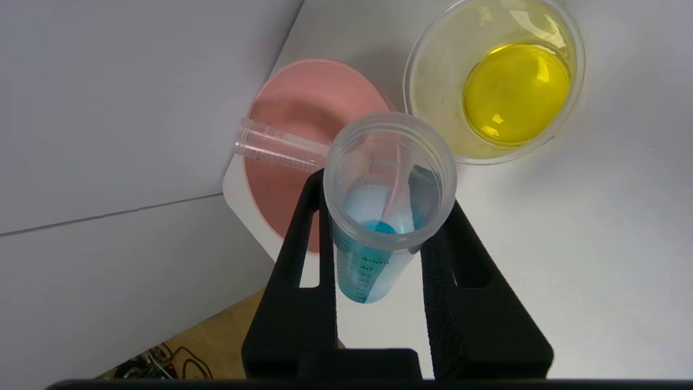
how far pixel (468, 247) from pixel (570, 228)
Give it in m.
About 0.207 metres.

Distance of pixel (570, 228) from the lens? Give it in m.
About 0.249 metres.

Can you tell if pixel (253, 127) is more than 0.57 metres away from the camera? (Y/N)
N.

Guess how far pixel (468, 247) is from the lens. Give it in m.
About 0.090 metres.

